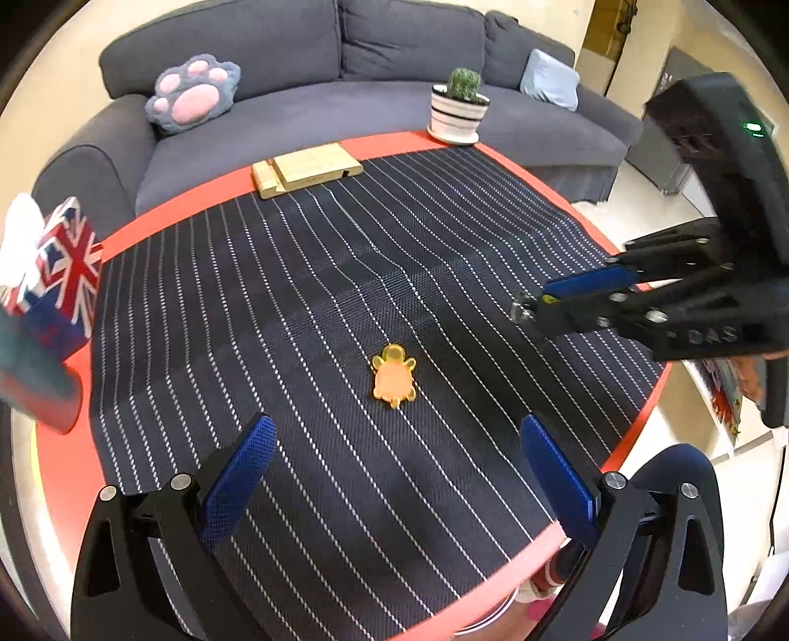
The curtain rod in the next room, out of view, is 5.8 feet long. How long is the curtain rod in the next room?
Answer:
5.8 feet
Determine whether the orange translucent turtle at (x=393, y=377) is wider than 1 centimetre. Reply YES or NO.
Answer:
YES
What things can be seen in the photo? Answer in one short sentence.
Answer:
There is a sofa with cushions, a potted cactus, a wooden stand, a striped mat, a small turtle, a Union Jack tissue box and black grippers.
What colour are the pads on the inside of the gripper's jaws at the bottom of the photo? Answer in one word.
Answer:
Blue
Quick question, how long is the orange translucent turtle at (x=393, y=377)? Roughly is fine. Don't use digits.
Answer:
Four centimetres
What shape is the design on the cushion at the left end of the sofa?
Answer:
An animal paw
